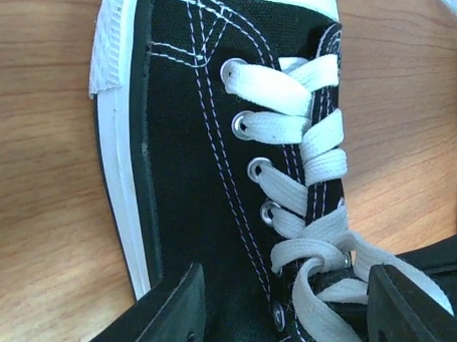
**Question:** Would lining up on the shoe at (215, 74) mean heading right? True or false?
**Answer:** False.

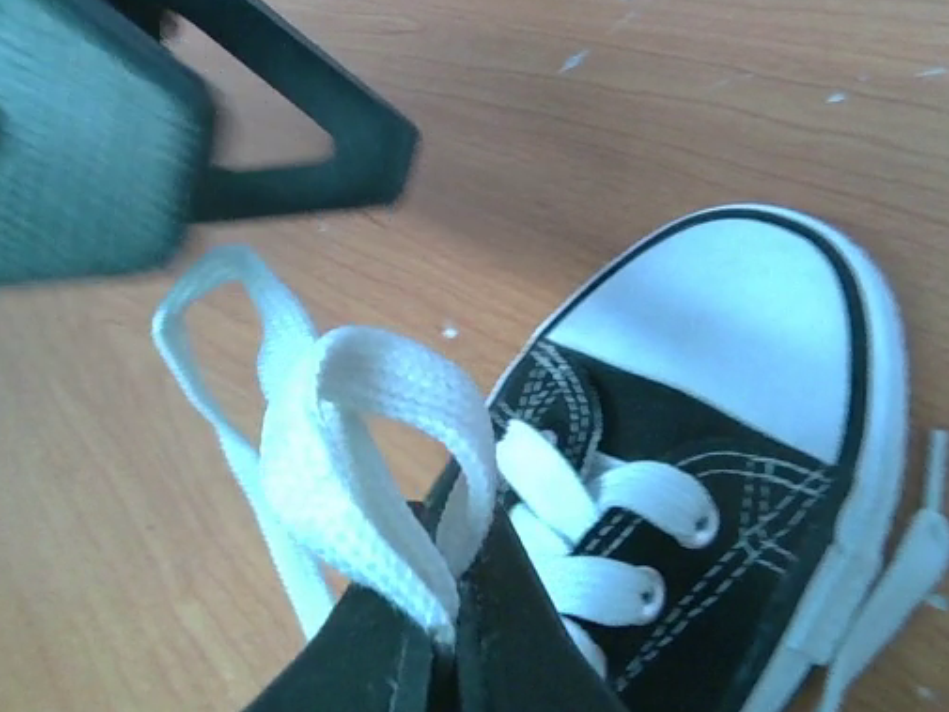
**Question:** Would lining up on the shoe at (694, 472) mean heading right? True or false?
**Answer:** True.

